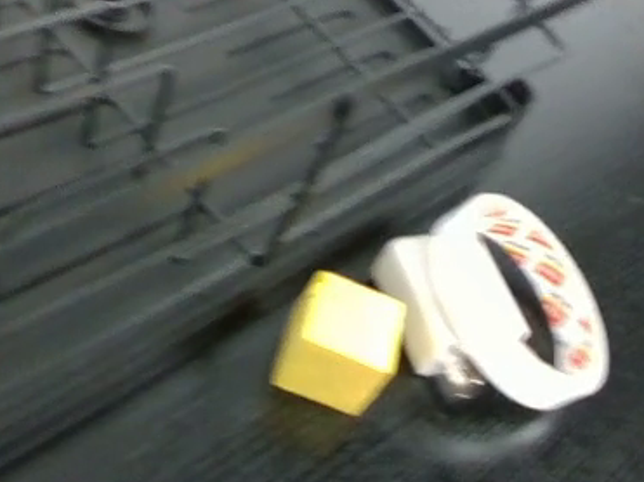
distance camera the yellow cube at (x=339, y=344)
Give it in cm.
37.2
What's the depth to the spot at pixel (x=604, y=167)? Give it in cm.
56.3
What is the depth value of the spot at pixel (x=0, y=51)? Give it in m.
0.450
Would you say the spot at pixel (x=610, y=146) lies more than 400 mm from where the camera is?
Yes.
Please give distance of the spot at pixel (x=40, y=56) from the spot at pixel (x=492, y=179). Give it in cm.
21.9
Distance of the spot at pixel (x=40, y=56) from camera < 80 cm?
Yes.
